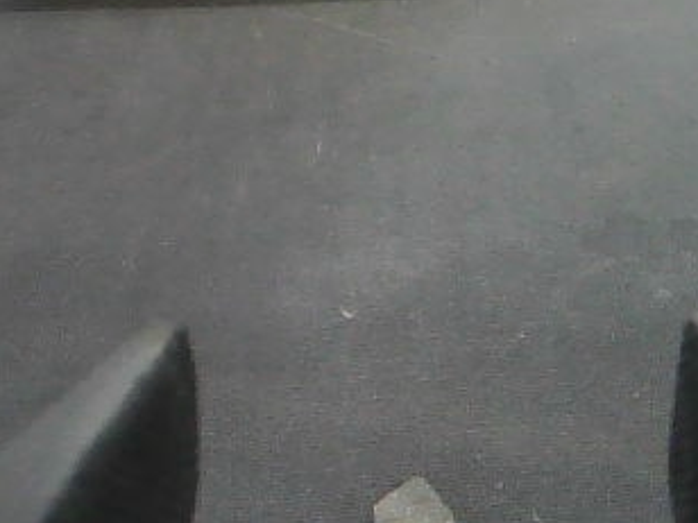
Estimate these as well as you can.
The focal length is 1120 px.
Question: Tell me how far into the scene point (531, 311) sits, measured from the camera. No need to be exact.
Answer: Around 55 cm.

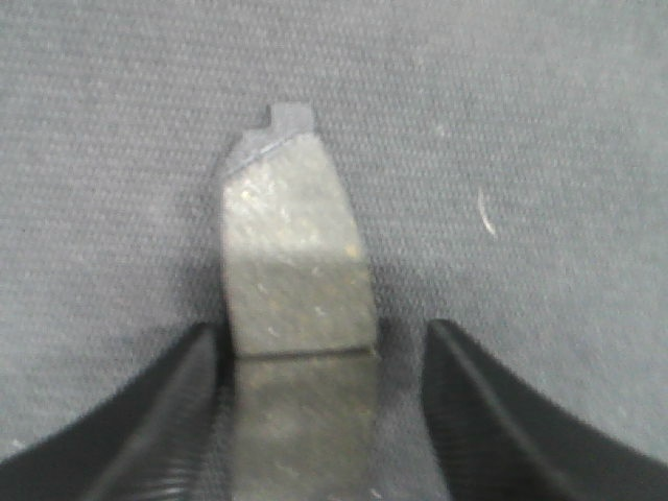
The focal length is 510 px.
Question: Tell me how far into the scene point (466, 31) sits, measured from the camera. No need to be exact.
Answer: Around 13 cm.

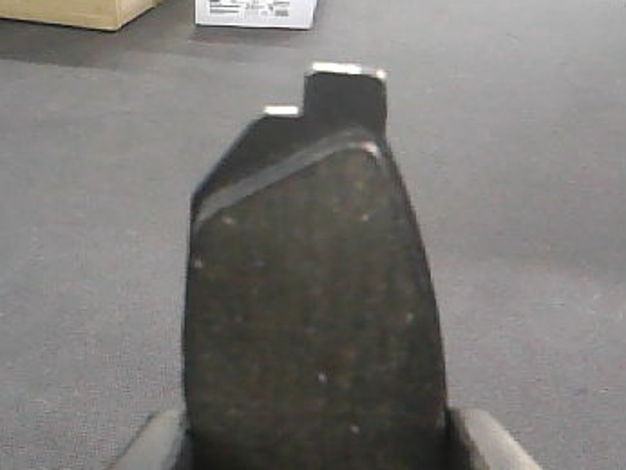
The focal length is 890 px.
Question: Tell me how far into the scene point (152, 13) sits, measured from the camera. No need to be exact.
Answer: Around 112 cm.

